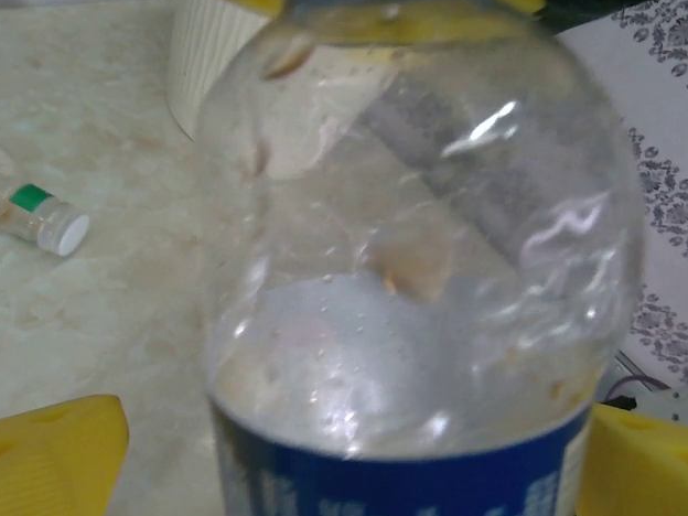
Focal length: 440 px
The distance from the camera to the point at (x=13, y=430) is 7 cm.
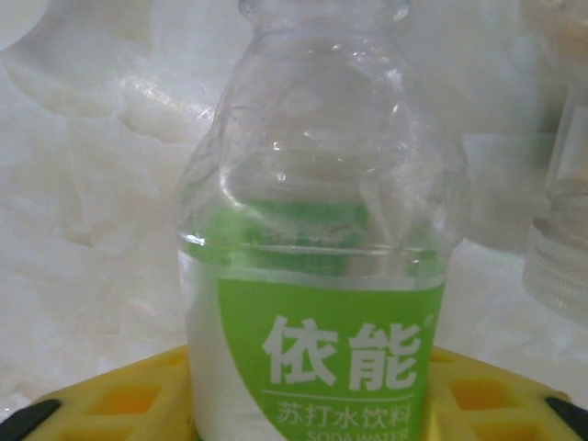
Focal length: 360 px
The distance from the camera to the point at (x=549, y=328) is 12 cm.
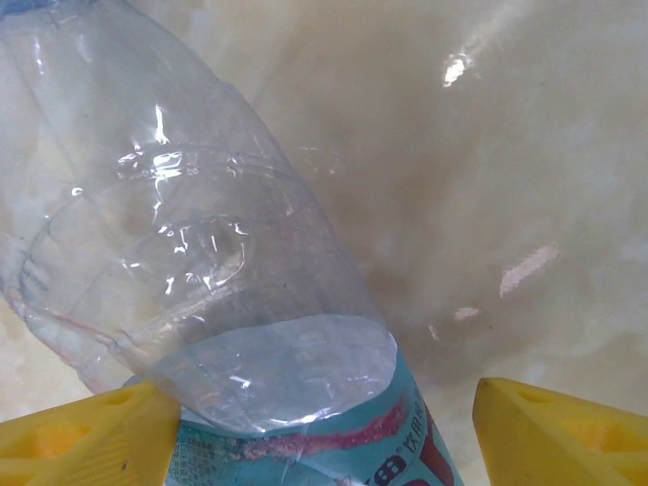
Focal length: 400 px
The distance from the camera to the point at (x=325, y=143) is 11 cm.
